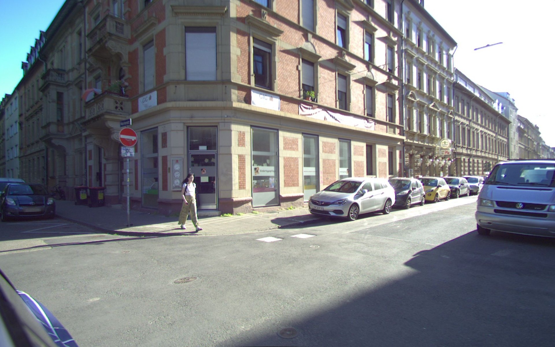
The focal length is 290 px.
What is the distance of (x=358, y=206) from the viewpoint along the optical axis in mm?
10621

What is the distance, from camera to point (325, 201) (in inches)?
408

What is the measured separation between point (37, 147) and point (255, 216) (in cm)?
2772

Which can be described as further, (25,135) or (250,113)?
(25,135)

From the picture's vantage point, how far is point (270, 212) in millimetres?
11368

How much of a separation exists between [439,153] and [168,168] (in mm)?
25934

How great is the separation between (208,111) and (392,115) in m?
15.4

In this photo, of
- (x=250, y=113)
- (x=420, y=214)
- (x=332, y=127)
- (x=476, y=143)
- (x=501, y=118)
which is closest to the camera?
(x=420, y=214)

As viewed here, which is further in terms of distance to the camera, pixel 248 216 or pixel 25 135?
pixel 25 135

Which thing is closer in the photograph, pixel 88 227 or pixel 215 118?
pixel 88 227

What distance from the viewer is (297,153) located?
544 inches

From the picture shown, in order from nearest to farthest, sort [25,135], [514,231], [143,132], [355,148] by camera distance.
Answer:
[514,231]
[143,132]
[355,148]
[25,135]

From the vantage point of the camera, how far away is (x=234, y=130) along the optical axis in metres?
11.3

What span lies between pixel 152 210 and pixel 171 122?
11.9 feet

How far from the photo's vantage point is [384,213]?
11720mm

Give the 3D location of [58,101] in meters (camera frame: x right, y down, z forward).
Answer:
(-16.23, -5.21, 21.80)

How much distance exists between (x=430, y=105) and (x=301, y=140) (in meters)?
18.4

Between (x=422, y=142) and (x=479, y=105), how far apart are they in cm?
2276

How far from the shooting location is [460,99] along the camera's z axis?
3334 cm

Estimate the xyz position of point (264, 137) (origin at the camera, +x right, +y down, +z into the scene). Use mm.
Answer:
(-485, -1838, 15675)

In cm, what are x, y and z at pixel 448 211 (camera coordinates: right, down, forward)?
(683, 148, 1126)

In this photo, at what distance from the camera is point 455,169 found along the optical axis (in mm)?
30891

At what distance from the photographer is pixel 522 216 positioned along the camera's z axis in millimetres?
6174
